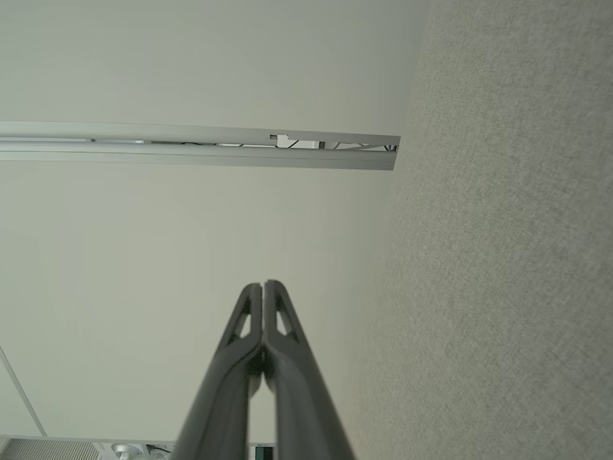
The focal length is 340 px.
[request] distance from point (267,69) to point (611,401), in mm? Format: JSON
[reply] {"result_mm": 621}
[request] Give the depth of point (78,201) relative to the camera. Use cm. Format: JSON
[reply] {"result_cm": 65}
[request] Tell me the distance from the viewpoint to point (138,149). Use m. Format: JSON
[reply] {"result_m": 0.64}
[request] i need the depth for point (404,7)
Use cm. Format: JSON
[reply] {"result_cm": 60}
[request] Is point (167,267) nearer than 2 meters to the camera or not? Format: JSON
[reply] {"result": true}
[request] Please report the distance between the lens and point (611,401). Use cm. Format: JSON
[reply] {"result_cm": 12}
